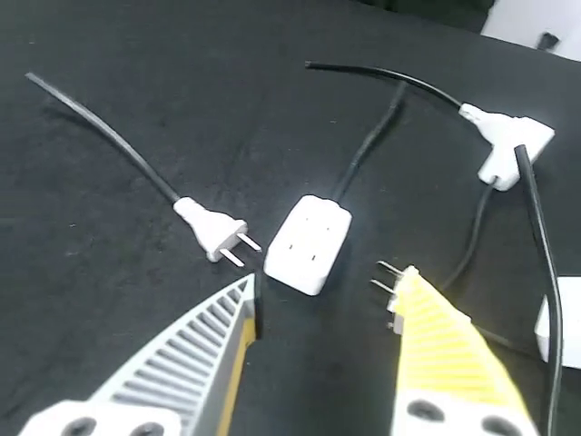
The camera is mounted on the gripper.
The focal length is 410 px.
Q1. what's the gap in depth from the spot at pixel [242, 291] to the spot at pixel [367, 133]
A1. Close to 16.1 cm.

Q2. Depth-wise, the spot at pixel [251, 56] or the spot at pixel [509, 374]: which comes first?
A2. The spot at pixel [509, 374] is nearer the lens.

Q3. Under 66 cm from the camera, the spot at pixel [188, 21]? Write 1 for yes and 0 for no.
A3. 1

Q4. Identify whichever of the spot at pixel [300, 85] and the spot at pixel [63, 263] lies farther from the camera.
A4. I think the spot at pixel [300, 85].

